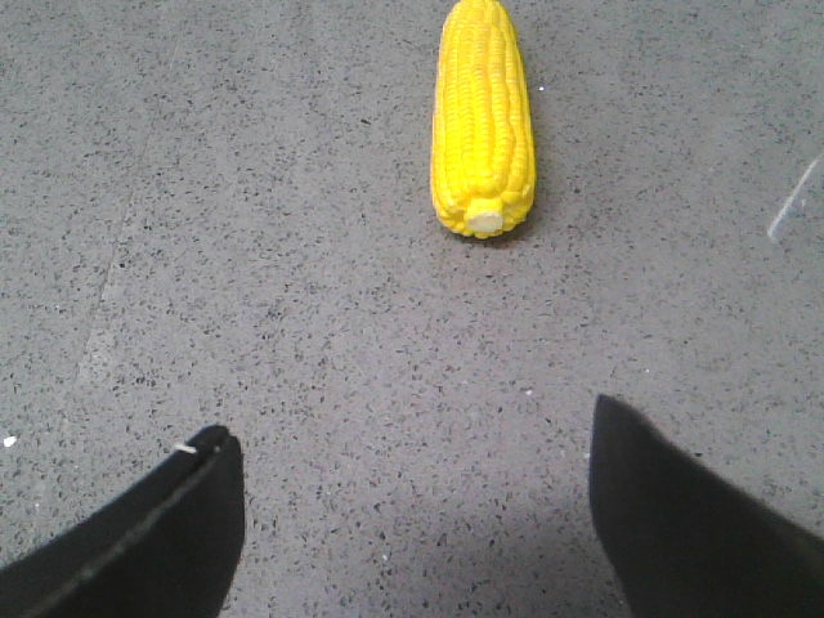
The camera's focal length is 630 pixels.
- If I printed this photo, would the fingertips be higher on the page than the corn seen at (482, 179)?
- No.
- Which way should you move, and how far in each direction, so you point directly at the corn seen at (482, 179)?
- Slide 2.9 cm right and 1.9 cm up.
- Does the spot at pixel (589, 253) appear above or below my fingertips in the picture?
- The spot at pixel (589, 253) appears above the fingertips in the picture.
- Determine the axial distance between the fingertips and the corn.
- 18.6 cm along the approach axis.
